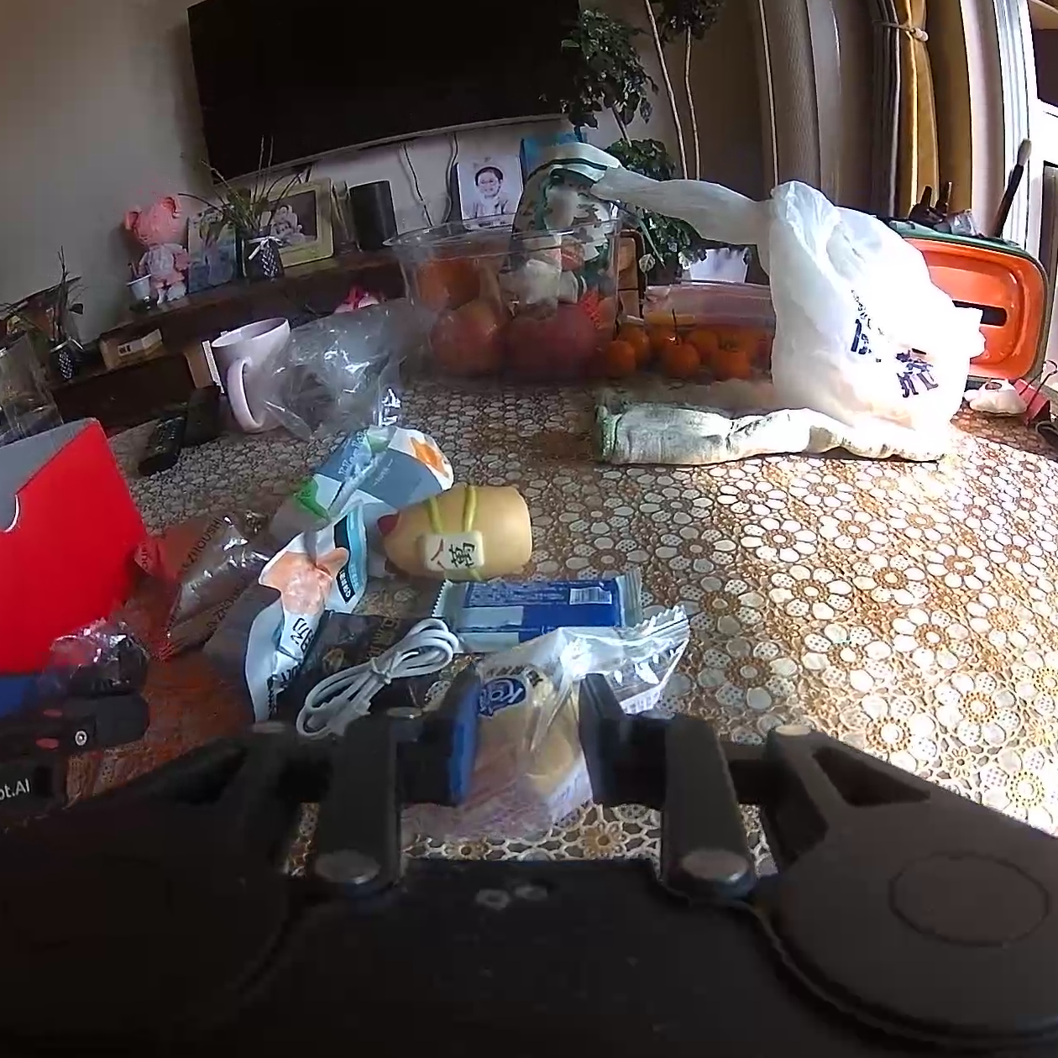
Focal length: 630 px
Question: Which statement about distance from the camera is false: the mug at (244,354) is nearer or the bagged yellow bun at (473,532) is nearer?
Answer: the mug is nearer

Question: Suppose someone mistakenly exchanged the positions of the bagged yellow bun and the mug. Would the mug end up on the left or right of the bagged yellow bun from this camera's view?
Answer: right

Question: If the image is given a quarter turn clockwise, would the mug end up below or above the bagged yellow bun?
Answer: above

Question: Claim one says the bagged yellow bun is the smaller object; claim two says the white plastic bag at (861,309) is the smaller object. Which is wrong, claim one or claim two?
Answer: claim two

Question: In pixel coordinates where y counts downward from the top row, which of the mug or the bagged yellow bun has the larger y value?
Answer: the bagged yellow bun

